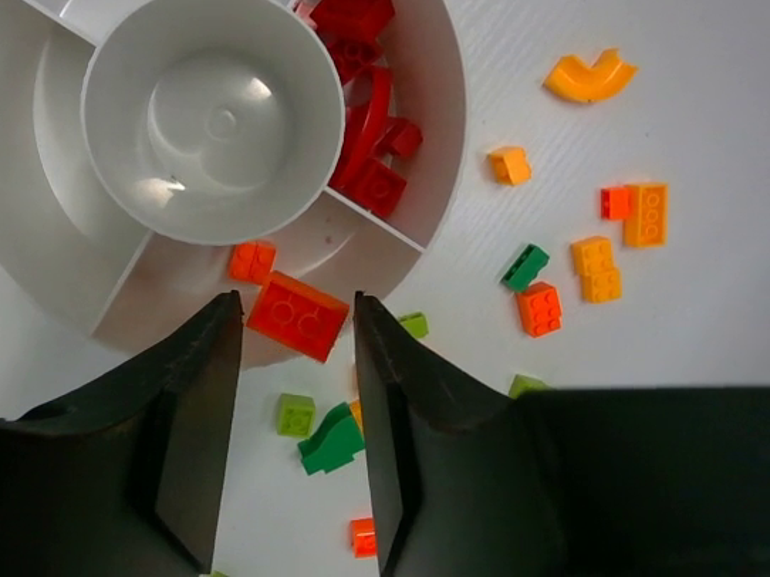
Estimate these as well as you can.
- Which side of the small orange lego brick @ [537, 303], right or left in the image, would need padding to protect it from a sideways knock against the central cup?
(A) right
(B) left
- (B)
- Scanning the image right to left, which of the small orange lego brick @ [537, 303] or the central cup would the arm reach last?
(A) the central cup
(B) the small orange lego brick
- (A)
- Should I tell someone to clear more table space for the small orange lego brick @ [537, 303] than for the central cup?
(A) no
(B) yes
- (A)
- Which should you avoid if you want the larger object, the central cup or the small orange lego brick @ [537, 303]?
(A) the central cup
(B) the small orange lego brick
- (B)
